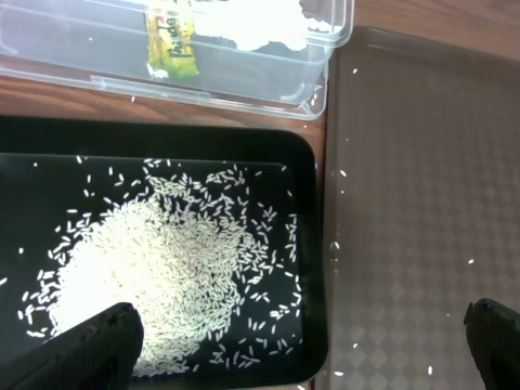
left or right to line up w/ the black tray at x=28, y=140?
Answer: left
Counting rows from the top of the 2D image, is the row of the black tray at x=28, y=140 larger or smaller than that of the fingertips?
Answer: smaller
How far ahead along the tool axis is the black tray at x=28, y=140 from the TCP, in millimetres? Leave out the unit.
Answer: 189
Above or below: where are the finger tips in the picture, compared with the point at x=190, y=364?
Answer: above
